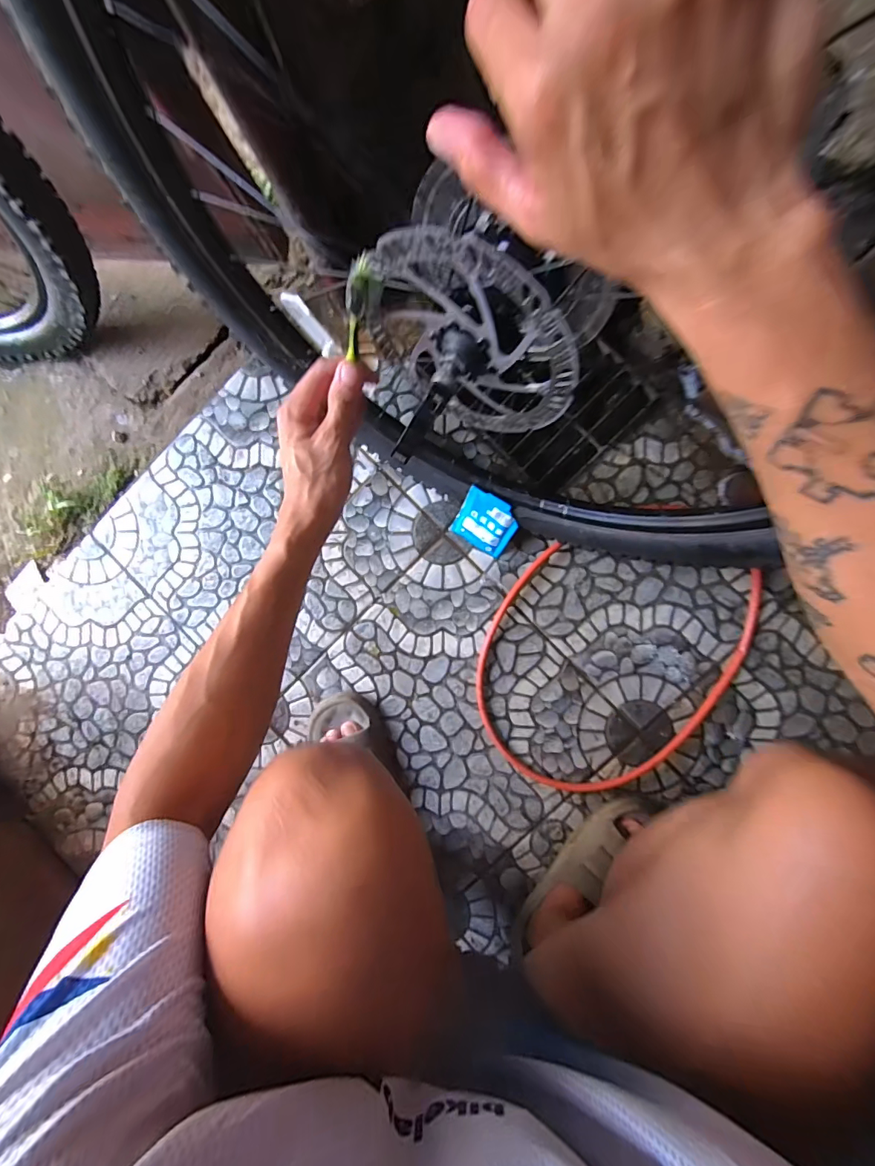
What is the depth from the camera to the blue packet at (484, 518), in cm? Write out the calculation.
Edge pixels: (460, 506), (512, 537)
Physical size across the view ≈ 8.5 cm
Size in pixels = sqrt((512 - 460)^2 + (537 - 506)^2) = 61 px
Focal length ≈ 440 px
Depth = focal length * physical size / size in pixels = 440 * 8.5 / 61 = 61.3 cm
